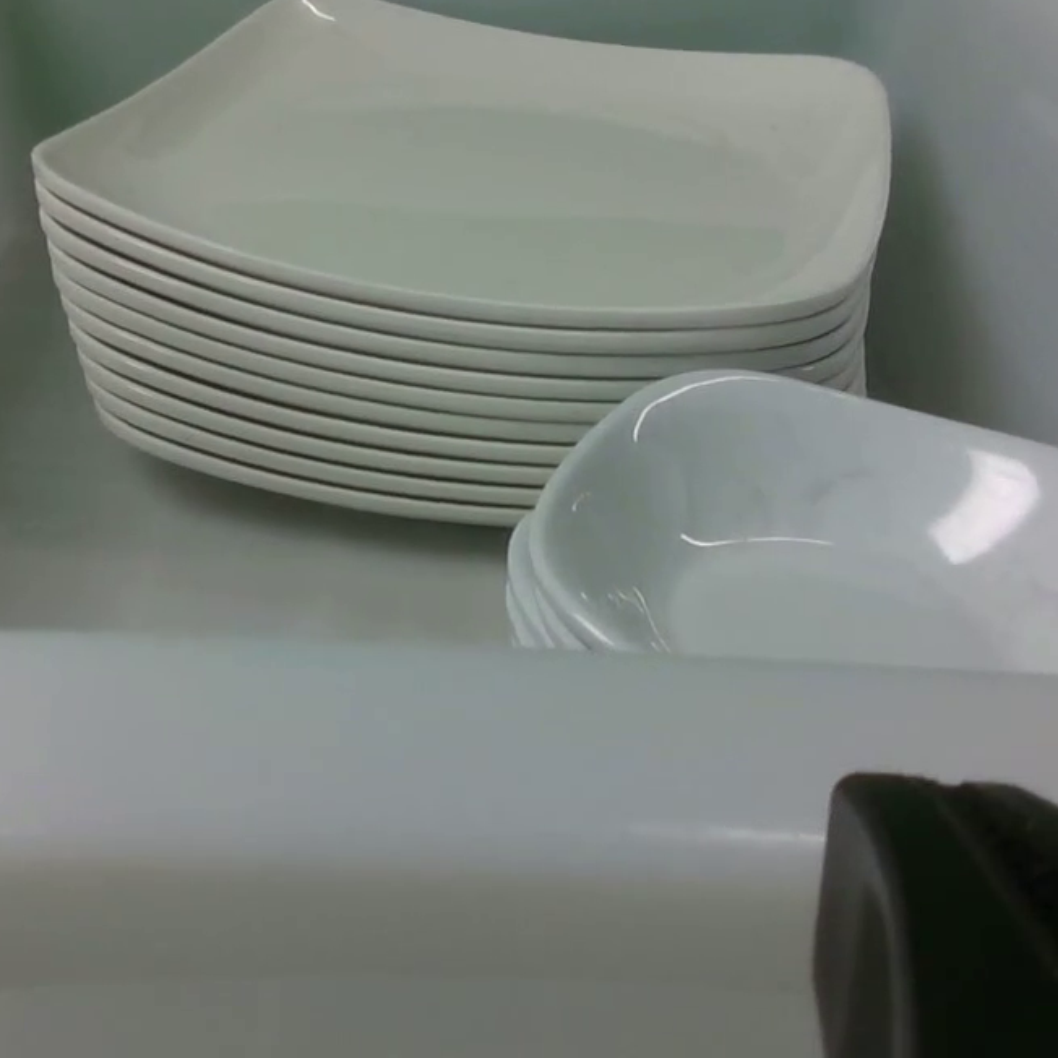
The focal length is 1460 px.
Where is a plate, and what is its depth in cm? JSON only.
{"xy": [406, 159], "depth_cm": 50.1}
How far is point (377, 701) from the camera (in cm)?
15.1
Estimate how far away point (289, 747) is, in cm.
14.5
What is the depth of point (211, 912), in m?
0.139
